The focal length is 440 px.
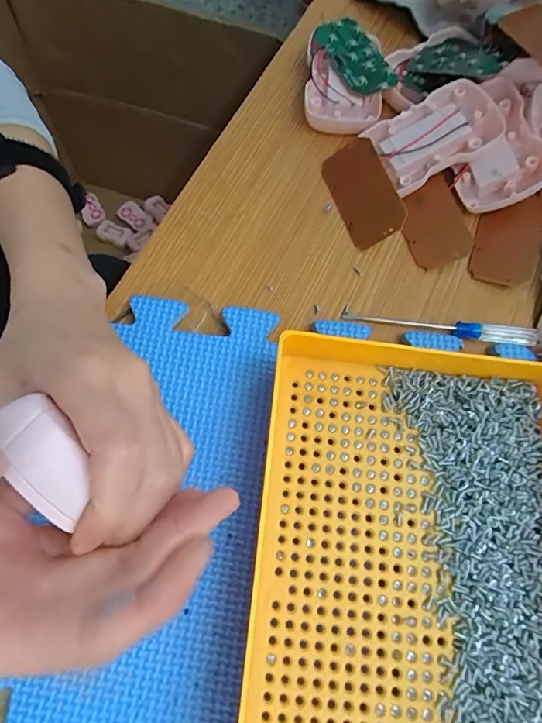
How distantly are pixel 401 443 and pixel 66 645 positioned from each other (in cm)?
17.0

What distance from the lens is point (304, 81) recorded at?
1.060 feet

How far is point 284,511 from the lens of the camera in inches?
8.66

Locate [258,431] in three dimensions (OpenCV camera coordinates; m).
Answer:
(-0.007, 0.038, 0.241)

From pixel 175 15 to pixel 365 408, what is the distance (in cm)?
74.3

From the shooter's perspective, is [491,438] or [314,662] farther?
[491,438]

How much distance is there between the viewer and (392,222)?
0.28 meters

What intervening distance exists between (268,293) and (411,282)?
0.310 ft

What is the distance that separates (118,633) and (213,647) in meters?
0.10

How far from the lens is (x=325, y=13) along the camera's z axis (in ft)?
1.16

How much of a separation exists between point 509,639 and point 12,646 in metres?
0.20

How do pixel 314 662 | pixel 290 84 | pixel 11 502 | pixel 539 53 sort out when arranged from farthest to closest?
pixel 290 84 → pixel 539 53 → pixel 314 662 → pixel 11 502

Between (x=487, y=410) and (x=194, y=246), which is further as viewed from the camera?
(x=194, y=246)

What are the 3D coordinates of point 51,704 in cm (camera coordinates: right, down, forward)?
(-9.7, 15.2, 20.0)

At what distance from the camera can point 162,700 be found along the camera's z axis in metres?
0.20

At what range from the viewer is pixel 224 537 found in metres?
0.23

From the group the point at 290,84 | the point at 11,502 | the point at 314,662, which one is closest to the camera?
the point at 11,502

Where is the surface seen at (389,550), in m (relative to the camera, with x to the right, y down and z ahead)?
(0.057, 0.091, 0.218)

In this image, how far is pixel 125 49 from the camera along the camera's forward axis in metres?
0.73

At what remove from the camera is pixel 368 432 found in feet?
0.77

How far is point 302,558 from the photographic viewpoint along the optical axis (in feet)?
0.70

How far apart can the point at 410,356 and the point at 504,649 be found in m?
0.14

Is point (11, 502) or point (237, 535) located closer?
point (11, 502)
